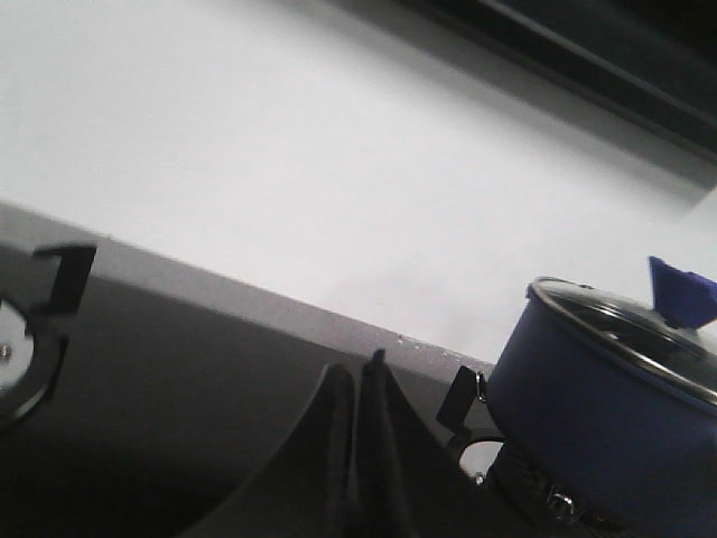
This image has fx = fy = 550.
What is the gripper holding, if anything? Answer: The gripper doesn't appear to be holding anything.
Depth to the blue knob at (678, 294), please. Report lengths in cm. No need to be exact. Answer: approx. 33 cm
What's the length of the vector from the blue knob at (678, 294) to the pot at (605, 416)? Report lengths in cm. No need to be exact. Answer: approx. 10 cm
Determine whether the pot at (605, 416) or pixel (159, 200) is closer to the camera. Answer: the pot at (605, 416)
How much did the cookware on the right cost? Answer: Can't tell from the photo.
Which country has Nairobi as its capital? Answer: Kenya
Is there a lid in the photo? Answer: Yes, there is.
